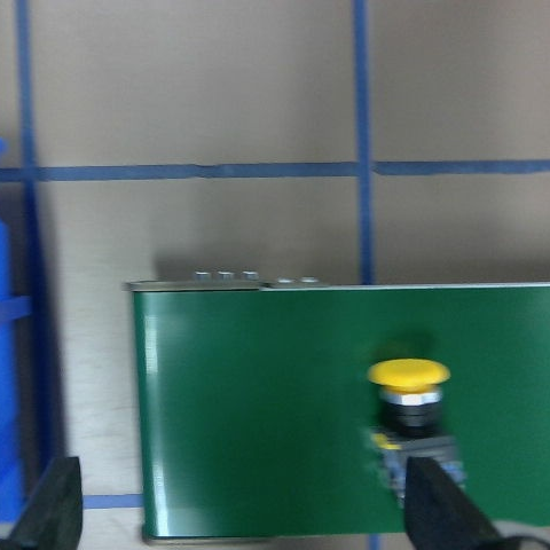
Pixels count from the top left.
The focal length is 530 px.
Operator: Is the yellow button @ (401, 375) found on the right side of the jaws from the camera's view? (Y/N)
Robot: Y.
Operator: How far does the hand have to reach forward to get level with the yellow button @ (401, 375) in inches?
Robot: Estimated 5.9 inches.
